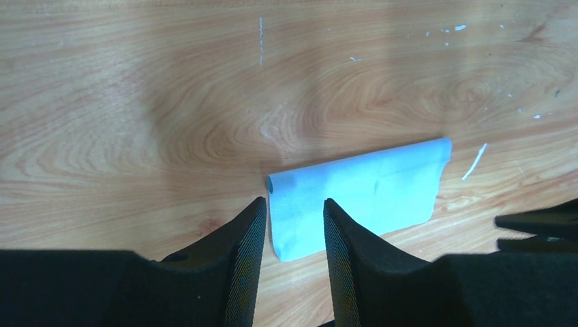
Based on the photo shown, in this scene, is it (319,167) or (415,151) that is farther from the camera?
(415,151)

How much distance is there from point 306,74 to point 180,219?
0.105m

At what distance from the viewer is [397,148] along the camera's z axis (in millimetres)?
200

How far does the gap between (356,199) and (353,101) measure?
0.066 meters

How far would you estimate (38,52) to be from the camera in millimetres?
115

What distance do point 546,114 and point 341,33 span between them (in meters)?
0.215

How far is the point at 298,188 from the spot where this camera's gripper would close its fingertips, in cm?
3.1

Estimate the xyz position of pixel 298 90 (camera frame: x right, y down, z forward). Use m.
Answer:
(0.003, -0.042, 0.161)

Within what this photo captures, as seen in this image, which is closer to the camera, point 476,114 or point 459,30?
point 459,30

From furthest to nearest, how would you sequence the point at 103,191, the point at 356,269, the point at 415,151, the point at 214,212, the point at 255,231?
the point at 415,151, the point at 214,212, the point at 103,191, the point at 255,231, the point at 356,269

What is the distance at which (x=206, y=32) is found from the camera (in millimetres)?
135

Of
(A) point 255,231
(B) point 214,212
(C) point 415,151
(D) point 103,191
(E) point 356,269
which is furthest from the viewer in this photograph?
(C) point 415,151

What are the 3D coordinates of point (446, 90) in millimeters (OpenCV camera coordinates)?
(104, -52, 200)

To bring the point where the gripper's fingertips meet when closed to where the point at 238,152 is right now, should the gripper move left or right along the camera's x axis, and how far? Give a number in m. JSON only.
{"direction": "left", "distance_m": 0.029}

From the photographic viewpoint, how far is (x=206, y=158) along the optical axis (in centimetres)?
15.5

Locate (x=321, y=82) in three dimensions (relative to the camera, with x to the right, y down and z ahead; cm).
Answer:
(1.5, -4.7, 16.4)

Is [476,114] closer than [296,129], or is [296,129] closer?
[296,129]

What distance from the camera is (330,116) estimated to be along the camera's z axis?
0.570 ft

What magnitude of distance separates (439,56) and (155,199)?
191 mm

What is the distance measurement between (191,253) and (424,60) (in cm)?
17.7

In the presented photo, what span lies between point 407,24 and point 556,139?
210 millimetres

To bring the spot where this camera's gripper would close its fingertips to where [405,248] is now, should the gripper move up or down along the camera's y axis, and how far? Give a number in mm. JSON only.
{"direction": "down", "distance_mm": 49}

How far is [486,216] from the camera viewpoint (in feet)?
0.882

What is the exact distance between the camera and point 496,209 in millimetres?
271

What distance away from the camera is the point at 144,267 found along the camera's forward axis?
0.038 m

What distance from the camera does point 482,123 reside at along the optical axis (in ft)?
0.738

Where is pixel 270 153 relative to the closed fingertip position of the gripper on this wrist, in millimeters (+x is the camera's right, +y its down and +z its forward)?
(-13, -26, 18)
